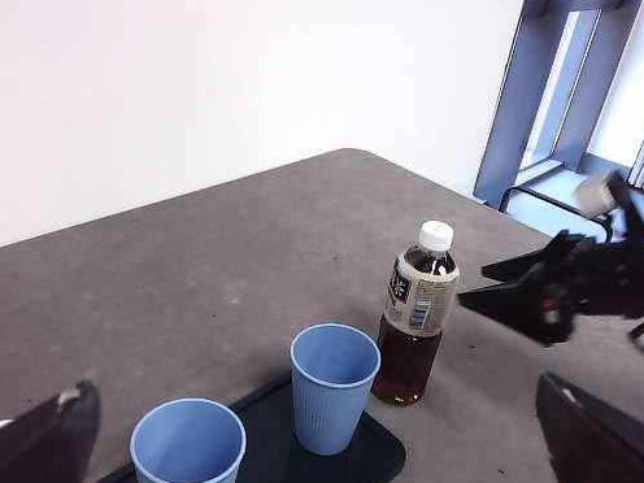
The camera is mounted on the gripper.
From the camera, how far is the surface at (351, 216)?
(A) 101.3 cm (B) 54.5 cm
A
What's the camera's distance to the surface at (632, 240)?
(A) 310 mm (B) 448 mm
B
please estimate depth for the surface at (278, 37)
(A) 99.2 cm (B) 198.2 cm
A
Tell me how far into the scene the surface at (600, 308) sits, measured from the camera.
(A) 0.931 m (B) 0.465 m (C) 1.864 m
B
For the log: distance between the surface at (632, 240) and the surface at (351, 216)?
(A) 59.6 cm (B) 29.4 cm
A
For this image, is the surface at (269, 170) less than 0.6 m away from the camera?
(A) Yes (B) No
B
